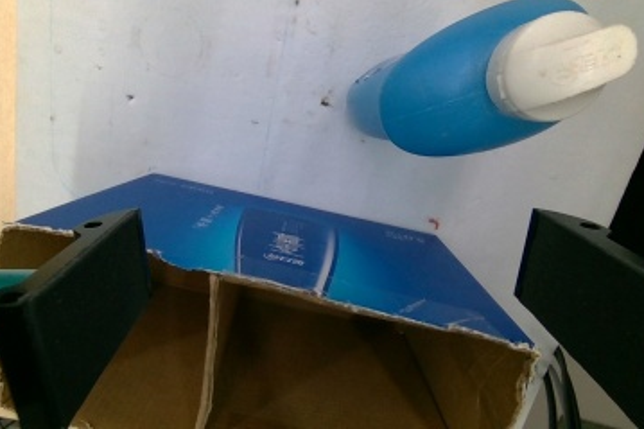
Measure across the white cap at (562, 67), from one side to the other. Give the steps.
True size: about 3.1 cm
Opposite edges: (526, 24), (591, 100)
Size in the image = sqrt((591 - 526)^2 + (100 - 24)^2) = 100 px
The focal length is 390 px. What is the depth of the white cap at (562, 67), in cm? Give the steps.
Distance from the camera = focal length * true size / size in the image = 390 * 3.1 / 100 = 12.1 cm
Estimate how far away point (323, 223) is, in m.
0.285
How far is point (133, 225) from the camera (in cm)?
9.2
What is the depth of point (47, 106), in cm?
31.2
